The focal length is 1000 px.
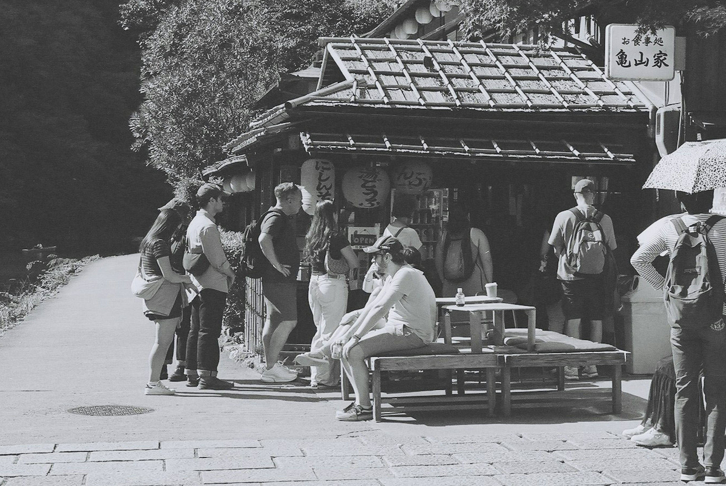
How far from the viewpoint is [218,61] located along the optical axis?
1042 inches

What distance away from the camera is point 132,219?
51.5m

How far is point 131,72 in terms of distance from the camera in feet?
169

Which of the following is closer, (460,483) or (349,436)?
(460,483)

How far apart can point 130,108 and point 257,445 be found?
151ft

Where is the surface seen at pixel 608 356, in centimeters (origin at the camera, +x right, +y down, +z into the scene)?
(206, 95, 836)

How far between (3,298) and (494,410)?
17376mm

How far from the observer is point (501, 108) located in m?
11.0

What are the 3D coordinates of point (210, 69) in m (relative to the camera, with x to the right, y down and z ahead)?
(-4.04, -4.59, 26.46)

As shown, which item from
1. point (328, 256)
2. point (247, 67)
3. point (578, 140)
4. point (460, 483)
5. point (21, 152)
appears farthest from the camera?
point (21, 152)

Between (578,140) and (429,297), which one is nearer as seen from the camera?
(429,297)

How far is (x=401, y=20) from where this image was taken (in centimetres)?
2221

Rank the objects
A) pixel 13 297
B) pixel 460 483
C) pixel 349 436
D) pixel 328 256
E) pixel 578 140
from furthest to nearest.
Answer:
pixel 13 297
pixel 578 140
pixel 328 256
pixel 349 436
pixel 460 483

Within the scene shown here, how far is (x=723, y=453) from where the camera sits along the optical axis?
6.24 meters

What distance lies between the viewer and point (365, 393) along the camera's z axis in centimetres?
816

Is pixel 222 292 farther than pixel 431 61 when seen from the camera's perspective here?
No

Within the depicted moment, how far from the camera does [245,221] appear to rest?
20897 mm

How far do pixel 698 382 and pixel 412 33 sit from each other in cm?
1706

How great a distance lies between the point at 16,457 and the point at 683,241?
4537mm

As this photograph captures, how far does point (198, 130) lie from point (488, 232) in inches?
676

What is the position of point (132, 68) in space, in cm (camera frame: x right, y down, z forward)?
(-1197, -906, 5207)

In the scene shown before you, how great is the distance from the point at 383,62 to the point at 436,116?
57.7 inches

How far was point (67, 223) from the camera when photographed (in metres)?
48.6
